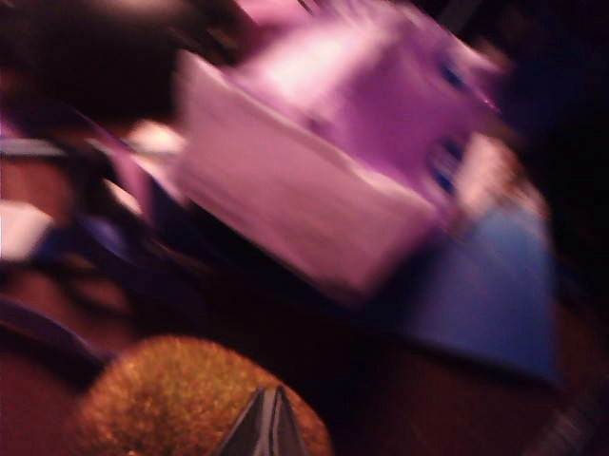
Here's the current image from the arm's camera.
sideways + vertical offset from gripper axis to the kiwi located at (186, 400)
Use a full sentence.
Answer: Lining up the fingers on the kiwi located at (186, 400) means moving them 24 millimetres to the left and 17 millimetres down.
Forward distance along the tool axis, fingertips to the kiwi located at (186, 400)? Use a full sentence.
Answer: Along the tool axis, the kiwi located at (186, 400) sits beyond the tool tip by 11 millimetres.
